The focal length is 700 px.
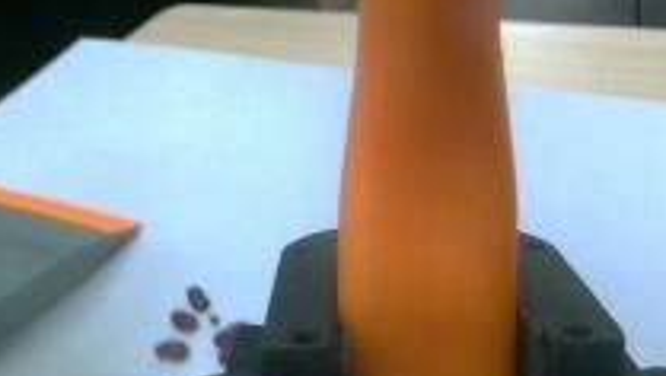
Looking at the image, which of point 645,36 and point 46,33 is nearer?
point 645,36

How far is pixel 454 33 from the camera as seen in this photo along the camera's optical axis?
78mm

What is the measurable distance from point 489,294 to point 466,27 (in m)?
0.03

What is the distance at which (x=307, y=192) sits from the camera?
368mm

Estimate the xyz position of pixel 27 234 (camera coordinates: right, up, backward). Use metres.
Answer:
(-0.176, -0.027, -0.401)

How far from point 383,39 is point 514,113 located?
30.6 cm

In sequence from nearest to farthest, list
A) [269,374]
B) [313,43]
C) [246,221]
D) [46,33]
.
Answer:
[269,374]
[246,221]
[313,43]
[46,33]

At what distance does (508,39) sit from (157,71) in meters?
0.26

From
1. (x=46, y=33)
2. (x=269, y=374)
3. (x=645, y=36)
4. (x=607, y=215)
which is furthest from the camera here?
(x=46, y=33)

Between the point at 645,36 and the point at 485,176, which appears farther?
the point at 645,36

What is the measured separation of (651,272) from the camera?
26.8 centimetres

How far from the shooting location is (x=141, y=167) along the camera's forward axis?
0.43 meters

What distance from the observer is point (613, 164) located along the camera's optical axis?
32.1 cm

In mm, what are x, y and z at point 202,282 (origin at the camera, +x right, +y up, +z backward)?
(-63, -46, -337)

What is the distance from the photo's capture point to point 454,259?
80mm

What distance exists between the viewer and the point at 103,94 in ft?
1.73

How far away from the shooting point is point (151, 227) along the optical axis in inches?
15.06

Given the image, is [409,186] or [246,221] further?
[246,221]

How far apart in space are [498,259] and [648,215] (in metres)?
0.24

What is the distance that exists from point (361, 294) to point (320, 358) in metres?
0.01

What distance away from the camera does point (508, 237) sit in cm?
8.3

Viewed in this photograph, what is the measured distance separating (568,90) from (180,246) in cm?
23.8

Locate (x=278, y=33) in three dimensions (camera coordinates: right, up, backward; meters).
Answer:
(-0.042, 0.122, -0.565)
